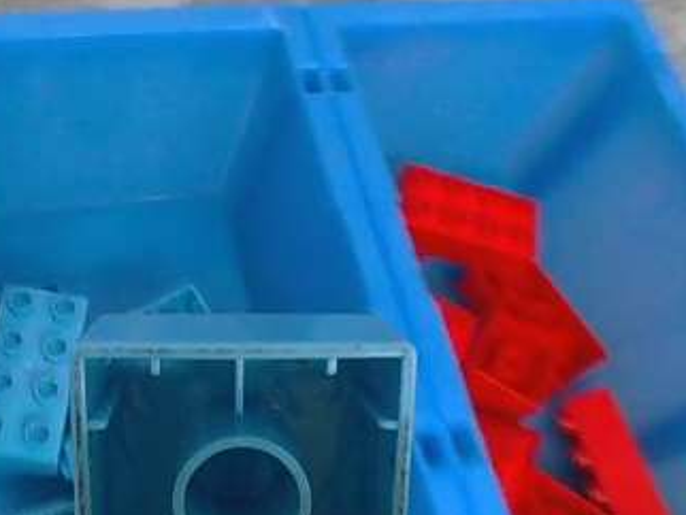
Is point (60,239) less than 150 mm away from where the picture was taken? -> Nope.
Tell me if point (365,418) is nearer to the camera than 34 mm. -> Nope.
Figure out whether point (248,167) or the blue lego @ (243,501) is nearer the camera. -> The blue lego @ (243,501).
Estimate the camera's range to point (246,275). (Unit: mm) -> 373 mm.
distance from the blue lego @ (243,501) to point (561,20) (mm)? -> 314 mm.
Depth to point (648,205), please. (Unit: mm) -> 364 mm.
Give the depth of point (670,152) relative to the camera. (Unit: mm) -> 353 mm.
